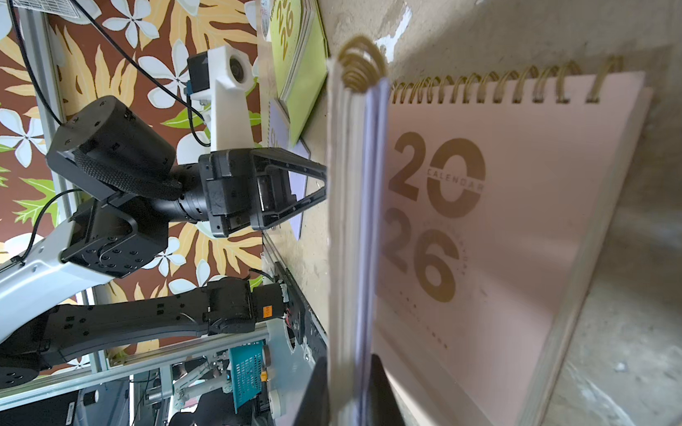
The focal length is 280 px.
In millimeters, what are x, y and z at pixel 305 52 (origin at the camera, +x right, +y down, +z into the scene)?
(-44, -187, 347)

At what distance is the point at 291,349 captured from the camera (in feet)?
1.89

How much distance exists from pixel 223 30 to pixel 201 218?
0.60 meters

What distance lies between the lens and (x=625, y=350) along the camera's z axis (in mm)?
95

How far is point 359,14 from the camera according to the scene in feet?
0.77

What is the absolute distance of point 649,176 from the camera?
8.6cm

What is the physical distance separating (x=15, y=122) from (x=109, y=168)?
585mm

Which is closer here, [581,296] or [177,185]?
[581,296]

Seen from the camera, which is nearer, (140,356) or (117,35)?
(117,35)

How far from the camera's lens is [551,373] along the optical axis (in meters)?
0.12

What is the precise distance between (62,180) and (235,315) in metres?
0.48

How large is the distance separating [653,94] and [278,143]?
45.6 centimetres

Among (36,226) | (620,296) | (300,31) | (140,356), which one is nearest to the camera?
(620,296)

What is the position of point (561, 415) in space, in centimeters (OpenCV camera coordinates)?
(9.4, 8.0, 11.6)

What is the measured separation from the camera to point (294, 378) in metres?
0.57

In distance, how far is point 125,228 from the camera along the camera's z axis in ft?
0.89

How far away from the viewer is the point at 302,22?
1.062ft

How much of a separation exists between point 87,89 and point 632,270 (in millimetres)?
853

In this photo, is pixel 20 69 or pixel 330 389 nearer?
pixel 330 389

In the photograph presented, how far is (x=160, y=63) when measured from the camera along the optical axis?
2.098 feet

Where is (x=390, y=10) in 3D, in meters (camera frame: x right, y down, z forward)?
(0.035, -0.135, 0.197)

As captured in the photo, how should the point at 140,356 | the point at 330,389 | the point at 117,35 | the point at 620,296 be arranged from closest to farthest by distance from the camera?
1. the point at 330,389
2. the point at 620,296
3. the point at 117,35
4. the point at 140,356

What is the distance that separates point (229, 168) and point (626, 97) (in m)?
0.23
